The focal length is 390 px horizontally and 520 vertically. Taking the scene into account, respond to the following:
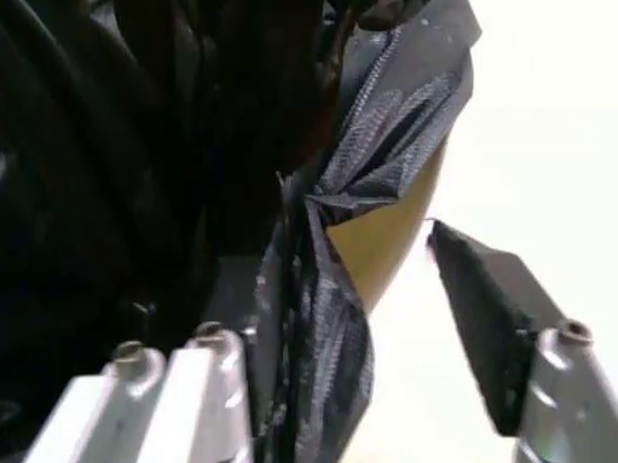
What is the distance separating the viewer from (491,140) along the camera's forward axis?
377 millimetres

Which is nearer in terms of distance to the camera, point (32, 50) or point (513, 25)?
point (32, 50)

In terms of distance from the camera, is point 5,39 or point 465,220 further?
point 465,220

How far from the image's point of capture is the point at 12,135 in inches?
8.04

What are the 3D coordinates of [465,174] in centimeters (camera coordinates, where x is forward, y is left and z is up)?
(38.6, -15.5, 4.2)

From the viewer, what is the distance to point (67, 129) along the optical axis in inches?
8.18

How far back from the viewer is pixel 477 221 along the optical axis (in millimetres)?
394

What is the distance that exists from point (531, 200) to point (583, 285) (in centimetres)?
9.5

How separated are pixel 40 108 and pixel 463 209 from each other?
1.153ft

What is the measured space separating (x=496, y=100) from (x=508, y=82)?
1.6 centimetres

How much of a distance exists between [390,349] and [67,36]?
360mm

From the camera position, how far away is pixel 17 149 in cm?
20.5

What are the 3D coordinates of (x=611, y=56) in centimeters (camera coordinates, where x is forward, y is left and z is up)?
(35.2, -27.7, 12.0)

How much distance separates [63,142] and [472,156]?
0.338 metres

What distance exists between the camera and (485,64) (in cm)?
36.3

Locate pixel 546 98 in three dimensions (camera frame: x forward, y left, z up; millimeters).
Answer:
(365, -224, 94)

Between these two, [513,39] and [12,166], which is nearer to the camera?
[12,166]

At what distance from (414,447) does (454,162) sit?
9.89 inches

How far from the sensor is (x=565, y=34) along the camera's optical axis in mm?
352

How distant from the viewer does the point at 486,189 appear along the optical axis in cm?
38.8

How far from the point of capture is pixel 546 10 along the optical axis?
348mm
